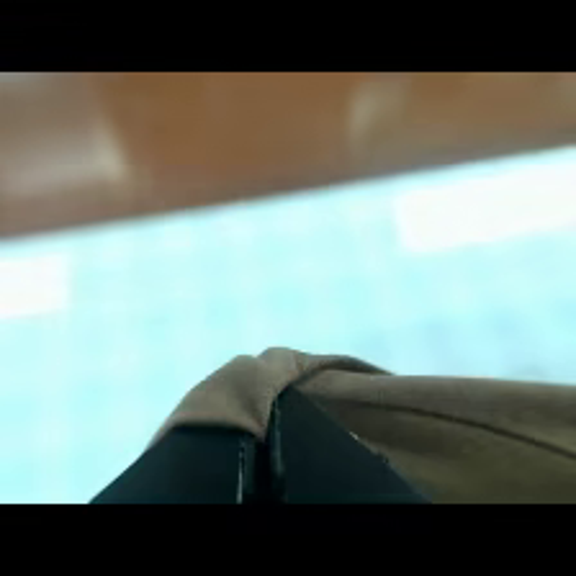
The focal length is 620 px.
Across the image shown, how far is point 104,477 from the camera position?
610 millimetres

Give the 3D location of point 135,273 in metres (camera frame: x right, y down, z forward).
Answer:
(-0.158, -0.029, 0.732)

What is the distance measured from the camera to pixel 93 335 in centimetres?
69.1

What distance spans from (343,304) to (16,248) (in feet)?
1.331

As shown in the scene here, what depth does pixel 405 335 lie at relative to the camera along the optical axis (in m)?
0.678

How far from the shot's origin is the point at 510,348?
0.656m

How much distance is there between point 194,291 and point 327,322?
158 millimetres

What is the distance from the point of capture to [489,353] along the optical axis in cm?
65.5

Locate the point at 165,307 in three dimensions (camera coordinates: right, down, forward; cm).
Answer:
(-11.7, 1.1, 70.6)

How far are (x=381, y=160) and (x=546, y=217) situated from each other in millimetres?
209

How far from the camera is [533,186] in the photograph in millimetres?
770

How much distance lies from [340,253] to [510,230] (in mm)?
205

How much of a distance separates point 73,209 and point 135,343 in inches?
8.03

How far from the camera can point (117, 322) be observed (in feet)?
2.291

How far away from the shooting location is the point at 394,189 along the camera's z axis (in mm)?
779

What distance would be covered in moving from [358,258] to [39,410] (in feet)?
1.290

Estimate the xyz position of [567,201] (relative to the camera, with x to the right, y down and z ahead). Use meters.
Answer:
(0.364, -0.118, 0.754)

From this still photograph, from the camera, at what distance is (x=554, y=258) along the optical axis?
71.2cm
